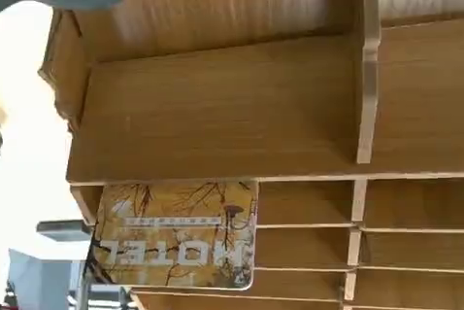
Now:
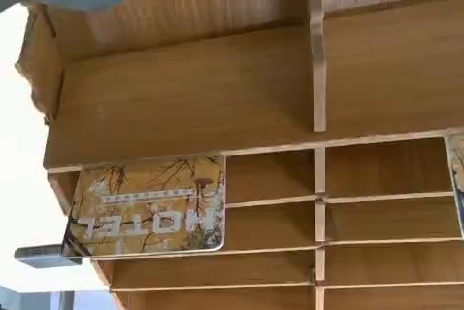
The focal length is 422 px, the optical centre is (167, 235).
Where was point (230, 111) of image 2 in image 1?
[266, 132]
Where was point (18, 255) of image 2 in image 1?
[40, 228]
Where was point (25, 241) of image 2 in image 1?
[47, 217]
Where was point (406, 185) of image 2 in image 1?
[452, 219]
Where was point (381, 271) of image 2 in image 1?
[413, 295]
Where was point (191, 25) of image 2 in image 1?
[228, 30]
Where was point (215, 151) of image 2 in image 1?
[247, 176]
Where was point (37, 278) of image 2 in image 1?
[58, 248]
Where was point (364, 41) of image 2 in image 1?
[421, 58]
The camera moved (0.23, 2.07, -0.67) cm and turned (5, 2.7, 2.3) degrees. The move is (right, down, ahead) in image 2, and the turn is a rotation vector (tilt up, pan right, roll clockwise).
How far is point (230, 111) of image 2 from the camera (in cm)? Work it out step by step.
Match in image 1: (266, 132)
Lens distortion: small
With the camera's turn undone = (266, 132) rotated by (-5, -2.7, -2.3) degrees = (240, 168)
Shift in y = 168 - 111 = 57 px
Pixels from centre = 168 - 235 = -67 px
Depth = (focal length * move down - pixels from centre * move ahead) / shift = (422 * 2.07 - (-67) * (-0.67)) / 57 = (873.54 - 44.89) / 57 = 828.65 / 57 = 14.5 cm
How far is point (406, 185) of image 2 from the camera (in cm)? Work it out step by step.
Match in image 1: (452, 219)
Lens distortion: small
With the camera's turn undone = (452, 219) rotated by (-5, -2.7, -2.3) degrees = (424, 245)
Shift in y = 245 - 185 = 60 px
Pixels from centre = 245 - 235 = 10 px
Depth = (focal length * move down - pixels from centre * move ahead) / shift = (422 * 2.07 - 10 * (-0.67)) / 60 = (873.54 - (-6.7)) / 60 = 880.24 / 60 = 14.7 cm
